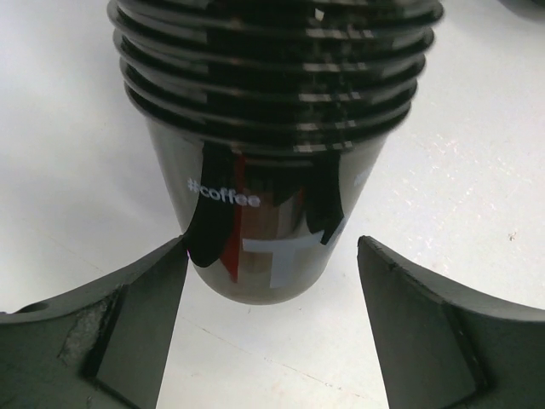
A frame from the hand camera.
Q: the camera and the point at [175, 248] less than 0.054 meters apart?
A: no
Q: the camera and the point at [258, 102] less than 0.057 meters apart?
A: no
Q: the camera and the point at [485, 124] less than 0.4 meters apart?
A: yes
Q: the camera and the point at [279, 26] less than 0.12 meters apart?
A: yes
